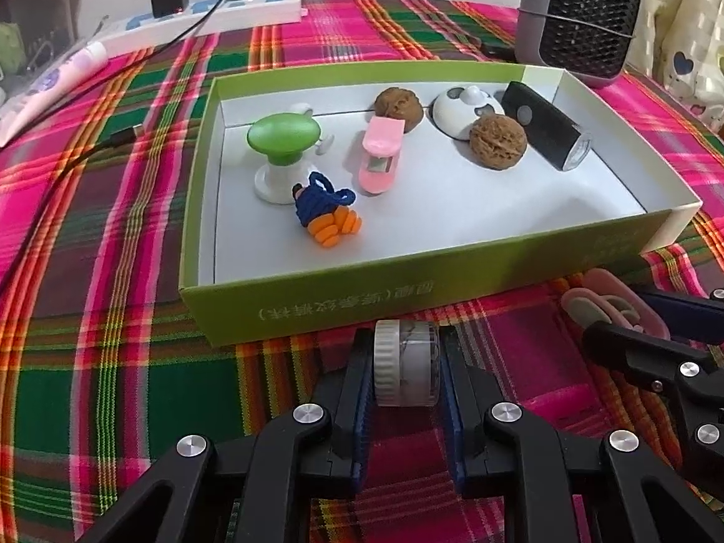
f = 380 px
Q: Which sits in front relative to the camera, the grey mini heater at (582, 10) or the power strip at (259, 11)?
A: the grey mini heater
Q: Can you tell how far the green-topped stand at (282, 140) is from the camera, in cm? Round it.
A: 15 centimetres
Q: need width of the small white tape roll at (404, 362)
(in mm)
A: 18 millimetres
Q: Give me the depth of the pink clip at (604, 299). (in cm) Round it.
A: 14 centimetres
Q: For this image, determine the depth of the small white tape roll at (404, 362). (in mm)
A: 101 millimetres
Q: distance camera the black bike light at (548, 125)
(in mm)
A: 212 millimetres
